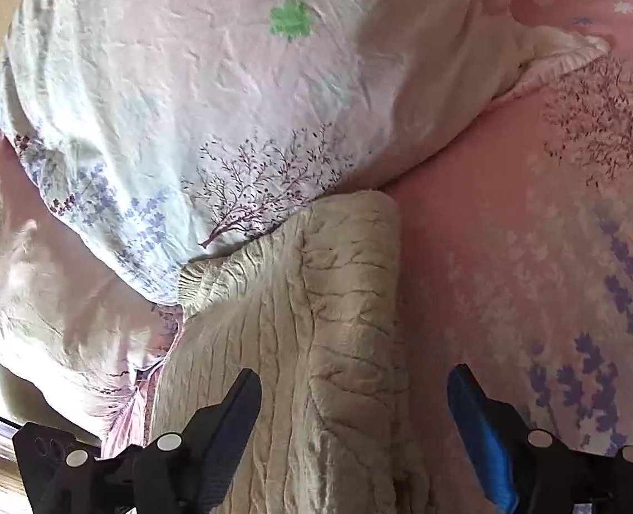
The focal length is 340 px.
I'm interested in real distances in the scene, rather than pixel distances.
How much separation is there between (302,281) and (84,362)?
1.262ft

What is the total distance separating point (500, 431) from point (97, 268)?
1.304ft

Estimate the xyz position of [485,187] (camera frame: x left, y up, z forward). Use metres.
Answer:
(-0.092, 0.040, 0.171)

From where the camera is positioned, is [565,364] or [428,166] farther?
[428,166]

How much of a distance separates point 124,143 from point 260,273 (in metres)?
0.14

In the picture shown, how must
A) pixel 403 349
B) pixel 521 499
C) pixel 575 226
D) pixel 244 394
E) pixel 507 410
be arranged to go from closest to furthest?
pixel 521 499 → pixel 507 410 → pixel 244 394 → pixel 575 226 → pixel 403 349

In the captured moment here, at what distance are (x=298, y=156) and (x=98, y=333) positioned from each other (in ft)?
1.11

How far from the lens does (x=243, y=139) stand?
19.3cm

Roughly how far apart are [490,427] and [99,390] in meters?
0.53

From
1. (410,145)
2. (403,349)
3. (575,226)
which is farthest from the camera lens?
(410,145)

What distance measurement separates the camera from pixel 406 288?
18.3 cm

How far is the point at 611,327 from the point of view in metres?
0.09

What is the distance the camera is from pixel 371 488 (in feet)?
0.32

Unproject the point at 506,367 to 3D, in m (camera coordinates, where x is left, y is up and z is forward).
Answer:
(-0.079, -0.045, 0.121)

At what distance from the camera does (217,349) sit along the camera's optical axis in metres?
0.21

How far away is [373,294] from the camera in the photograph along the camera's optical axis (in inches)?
5.65

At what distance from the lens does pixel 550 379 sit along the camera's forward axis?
10.5 cm

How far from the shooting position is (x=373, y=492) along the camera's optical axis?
0.316 feet

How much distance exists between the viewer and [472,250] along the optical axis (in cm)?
16.0

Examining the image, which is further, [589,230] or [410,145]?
[410,145]

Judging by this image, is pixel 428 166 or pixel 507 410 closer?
pixel 507 410

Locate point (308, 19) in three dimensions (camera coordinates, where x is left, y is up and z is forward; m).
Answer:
(0.008, 0.121, 0.144)

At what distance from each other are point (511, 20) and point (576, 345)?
0.798 ft
